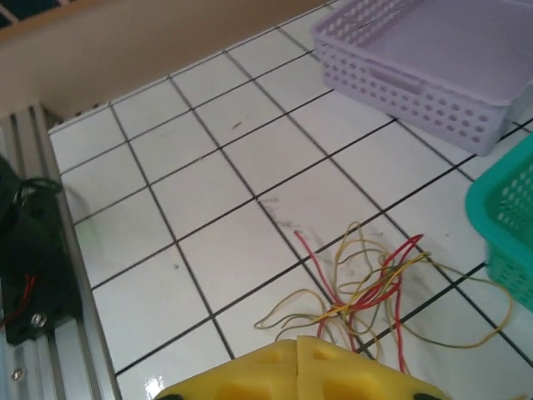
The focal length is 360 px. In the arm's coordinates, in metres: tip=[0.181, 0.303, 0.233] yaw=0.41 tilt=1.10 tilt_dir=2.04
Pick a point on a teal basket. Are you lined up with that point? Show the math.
Teal basket: pixel (525, 204)
Where the gripper would land if lowered vertically: below the image
Offset right in the image: about 0.179 m
Offset up in the image: about 0.169 m
Image right, in the arm's axes = (cos(yaw), sin(yaw)) = (cos(0.41), sin(0.41)) = (0.917, 0.399)
Image up, in the arm's axes = (-sin(yaw), cos(yaw)) = (-0.399, 0.917)
Move = offset right * image right + offset up * image up = 0.179 * (0.917, 0.399) + 0.169 * (-0.399, 0.917) = (0.097, 0.226) m
Goal = tip + move = (0.181, 0.303) + (0.097, 0.226) = (0.278, 0.529) m
Distance to move = sqrt(0.097^2 + 0.226^2) = 0.246 m
Lined up (within 0.02 m)? 0.246 >= 0.02, so no
